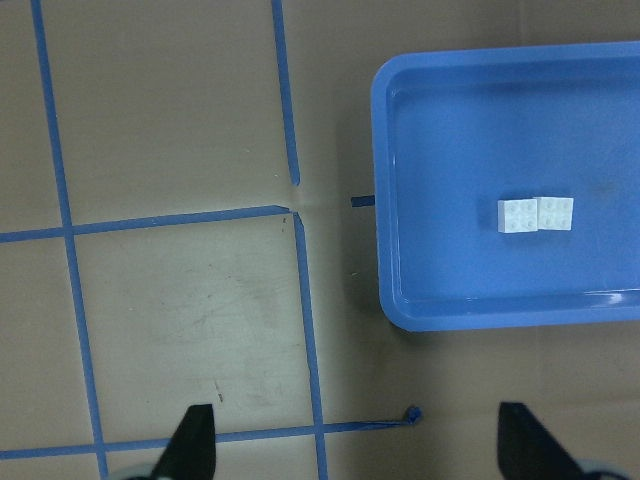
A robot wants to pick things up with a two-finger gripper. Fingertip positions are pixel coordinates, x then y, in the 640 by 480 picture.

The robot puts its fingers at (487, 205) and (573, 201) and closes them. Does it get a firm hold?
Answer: Yes

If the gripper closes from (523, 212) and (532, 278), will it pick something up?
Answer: No

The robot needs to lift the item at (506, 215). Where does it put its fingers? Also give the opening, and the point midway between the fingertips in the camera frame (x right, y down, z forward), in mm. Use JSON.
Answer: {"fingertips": [[530, 187], [531, 239]], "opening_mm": 53, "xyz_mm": [210, -26, 470]}

